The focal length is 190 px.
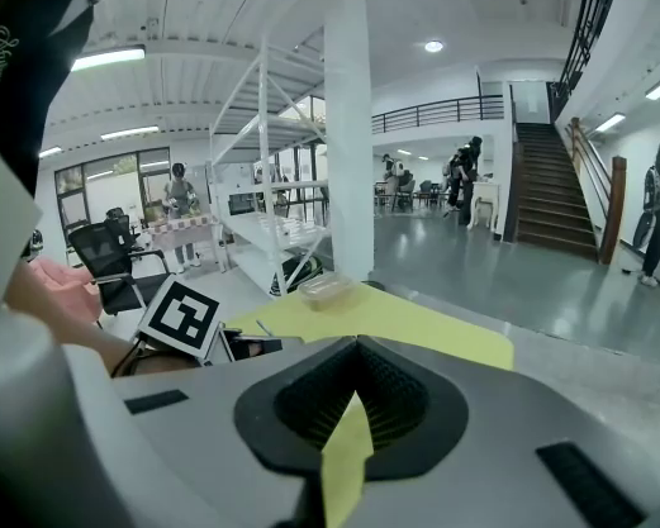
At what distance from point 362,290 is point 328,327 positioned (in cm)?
18.7

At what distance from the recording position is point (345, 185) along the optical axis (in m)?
1.189

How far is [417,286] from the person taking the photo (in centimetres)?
136.2

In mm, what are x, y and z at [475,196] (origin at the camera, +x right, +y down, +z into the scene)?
(2257, -1014, 2337)

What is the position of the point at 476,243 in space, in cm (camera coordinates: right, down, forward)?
(184.4, -22.0, 197.8)

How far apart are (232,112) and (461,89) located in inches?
257.79

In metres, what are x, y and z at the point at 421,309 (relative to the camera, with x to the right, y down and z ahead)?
(0.251, 0.133, 0.494)

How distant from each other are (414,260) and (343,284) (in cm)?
144.0

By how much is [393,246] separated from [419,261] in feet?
1.647

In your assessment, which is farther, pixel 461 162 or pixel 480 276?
pixel 461 162

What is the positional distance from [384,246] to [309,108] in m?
6.264

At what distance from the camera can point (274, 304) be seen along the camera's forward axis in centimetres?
60.9

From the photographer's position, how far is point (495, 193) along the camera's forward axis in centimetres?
207.6

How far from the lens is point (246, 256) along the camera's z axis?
2.617 m

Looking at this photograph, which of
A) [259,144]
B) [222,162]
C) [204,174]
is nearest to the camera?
[259,144]

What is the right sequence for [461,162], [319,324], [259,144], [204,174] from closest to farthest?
[319,324], [259,144], [461,162], [204,174]

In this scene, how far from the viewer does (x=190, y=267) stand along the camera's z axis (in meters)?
2.831

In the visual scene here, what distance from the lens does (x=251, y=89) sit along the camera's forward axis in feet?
3.829

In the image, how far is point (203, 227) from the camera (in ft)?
7.223

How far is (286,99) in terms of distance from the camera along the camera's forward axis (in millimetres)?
948

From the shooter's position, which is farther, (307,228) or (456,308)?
(307,228)

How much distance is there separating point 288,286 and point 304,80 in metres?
1.635
